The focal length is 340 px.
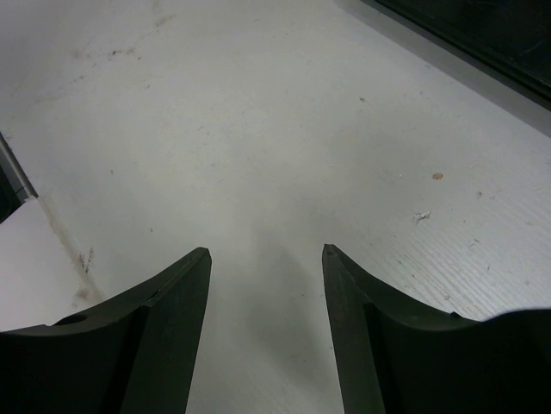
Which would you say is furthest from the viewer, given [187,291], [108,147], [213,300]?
[108,147]

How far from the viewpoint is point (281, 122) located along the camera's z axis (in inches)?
9.11

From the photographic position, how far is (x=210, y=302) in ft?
0.67

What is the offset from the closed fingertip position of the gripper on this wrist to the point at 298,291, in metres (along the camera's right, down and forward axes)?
(0.017, 0.027, 0.046)

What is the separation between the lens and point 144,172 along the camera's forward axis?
0.24 meters

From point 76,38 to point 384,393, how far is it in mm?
359

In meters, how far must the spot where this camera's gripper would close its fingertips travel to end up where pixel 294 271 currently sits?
0.06

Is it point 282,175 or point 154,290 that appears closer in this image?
point 154,290

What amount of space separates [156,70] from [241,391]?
239 millimetres

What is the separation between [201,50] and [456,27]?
18.4 cm

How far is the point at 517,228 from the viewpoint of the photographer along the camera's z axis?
183 millimetres

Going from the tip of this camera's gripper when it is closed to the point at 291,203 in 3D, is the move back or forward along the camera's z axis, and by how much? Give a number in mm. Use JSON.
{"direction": "forward", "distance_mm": 63}

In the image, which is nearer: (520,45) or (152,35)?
(520,45)

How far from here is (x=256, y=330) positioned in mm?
193

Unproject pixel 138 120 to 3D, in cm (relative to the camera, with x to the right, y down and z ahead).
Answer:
(-10.5, -6.8, 25.6)

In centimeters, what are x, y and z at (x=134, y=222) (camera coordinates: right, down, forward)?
(-9.7, 0.9, 22.9)

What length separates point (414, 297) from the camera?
0.18 meters

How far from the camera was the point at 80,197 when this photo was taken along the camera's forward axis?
0.803 ft

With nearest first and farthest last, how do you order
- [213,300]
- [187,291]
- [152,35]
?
1. [187,291]
2. [213,300]
3. [152,35]

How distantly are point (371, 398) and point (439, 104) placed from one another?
0.19m

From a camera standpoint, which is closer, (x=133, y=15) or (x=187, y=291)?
(x=187, y=291)

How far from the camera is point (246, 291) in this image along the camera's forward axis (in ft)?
0.66

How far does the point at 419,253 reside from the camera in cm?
18.9

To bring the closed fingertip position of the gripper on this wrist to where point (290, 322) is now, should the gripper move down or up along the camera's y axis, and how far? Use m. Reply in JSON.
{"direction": "down", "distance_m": 0.044}

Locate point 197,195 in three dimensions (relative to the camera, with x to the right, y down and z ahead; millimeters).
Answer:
(-53, -10, 227)

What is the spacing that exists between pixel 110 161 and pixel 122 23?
0.440ft

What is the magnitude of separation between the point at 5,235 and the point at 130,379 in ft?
0.79
